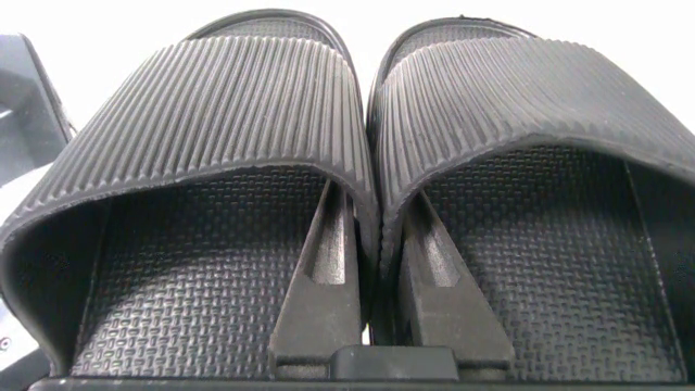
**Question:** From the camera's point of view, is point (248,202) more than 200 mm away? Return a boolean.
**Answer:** False

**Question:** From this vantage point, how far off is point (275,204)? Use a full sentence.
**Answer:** Looking through the camera, point (275,204) is about 109 mm away.

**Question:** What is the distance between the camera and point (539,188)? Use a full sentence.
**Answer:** The distance between the camera and point (539,188) comes out to 126 mm.

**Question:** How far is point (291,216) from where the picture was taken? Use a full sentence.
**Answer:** In this image, the depth of point (291,216) is roughly 107 mm.

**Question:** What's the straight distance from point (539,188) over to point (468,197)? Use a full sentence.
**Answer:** The Euclidean distance from point (539,188) to point (468,197) measures 30 mm.

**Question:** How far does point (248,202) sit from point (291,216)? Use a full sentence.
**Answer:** Taking depth into account, point (291,216) and point (248,202) are 14 mm apart.

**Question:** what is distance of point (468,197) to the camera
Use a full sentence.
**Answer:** The range from the camera to point (468,197) is 117 mm.

